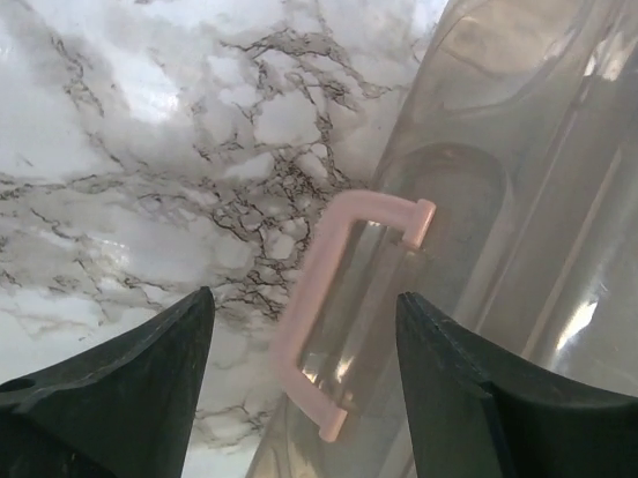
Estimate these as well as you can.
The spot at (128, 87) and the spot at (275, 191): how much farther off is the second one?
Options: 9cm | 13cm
9cm
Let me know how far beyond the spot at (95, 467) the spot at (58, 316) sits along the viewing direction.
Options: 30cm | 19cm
19cm
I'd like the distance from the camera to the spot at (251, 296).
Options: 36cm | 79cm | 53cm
36cm
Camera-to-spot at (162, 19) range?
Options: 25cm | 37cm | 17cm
25cm
